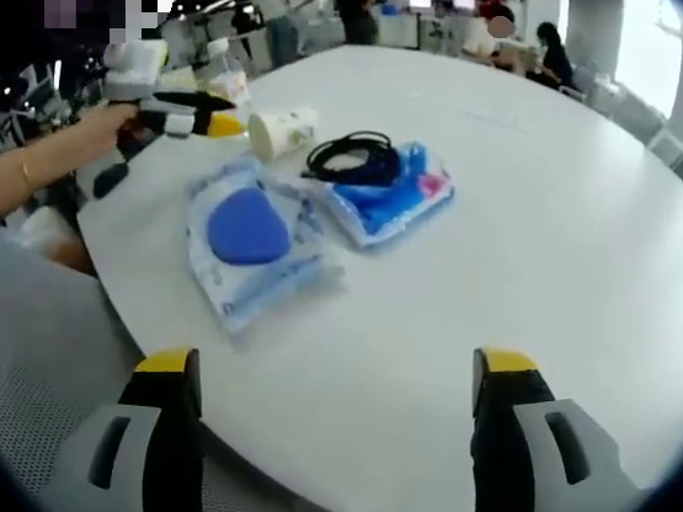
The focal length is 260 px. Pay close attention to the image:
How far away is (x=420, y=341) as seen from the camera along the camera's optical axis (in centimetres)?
17.9

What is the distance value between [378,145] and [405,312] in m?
0.208

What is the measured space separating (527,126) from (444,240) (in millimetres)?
391

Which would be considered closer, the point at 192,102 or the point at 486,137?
the point at 192,102

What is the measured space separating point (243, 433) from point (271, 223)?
0.617 feet

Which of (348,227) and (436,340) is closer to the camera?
(436,340)

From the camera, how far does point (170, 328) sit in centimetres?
19.4

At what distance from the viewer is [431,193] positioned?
25.6 centimetres

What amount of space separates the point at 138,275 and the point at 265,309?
17.1cm

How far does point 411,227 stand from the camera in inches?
9.53

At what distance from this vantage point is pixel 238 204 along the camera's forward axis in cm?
26.4

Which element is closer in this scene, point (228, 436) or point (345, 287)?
point (228, 436)

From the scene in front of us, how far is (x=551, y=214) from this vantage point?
23.8 centimetres

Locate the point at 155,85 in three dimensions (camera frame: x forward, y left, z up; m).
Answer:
(0.180, 0.198, 0.178)

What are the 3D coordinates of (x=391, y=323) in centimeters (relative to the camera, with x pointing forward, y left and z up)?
(18.9, -3.8, -5.0)

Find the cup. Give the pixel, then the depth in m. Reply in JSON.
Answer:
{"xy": [279, 131], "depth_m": 0.293}

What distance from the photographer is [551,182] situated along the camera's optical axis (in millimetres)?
271

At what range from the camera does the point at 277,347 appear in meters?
0.183
